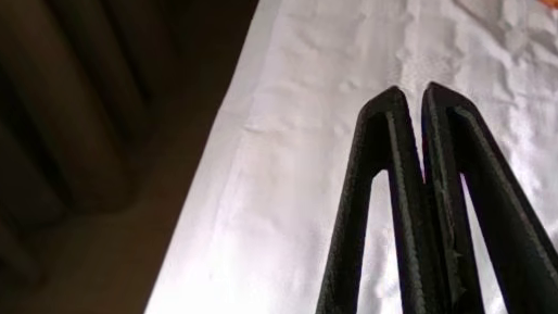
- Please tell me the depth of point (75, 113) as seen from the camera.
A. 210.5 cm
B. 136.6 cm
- B.
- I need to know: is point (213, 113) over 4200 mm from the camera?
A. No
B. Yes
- A.
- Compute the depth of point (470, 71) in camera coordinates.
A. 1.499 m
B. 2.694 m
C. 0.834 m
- C.
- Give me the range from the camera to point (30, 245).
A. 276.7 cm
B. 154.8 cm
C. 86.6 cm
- B.
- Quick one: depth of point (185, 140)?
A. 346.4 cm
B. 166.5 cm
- B.
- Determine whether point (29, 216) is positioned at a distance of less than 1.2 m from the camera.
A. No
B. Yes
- A.
